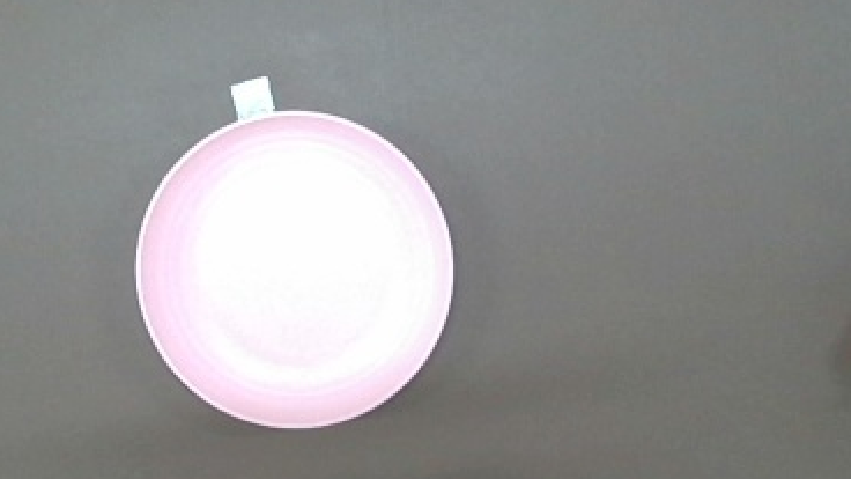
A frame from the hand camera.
### Which way should the camera pan to push the small white tag located at (250, 96) further from the centre of the view, left or right?
right

### If this photo were rotated 180 degrees, would the pink plate located at (297, 251) end up left of centre?
no

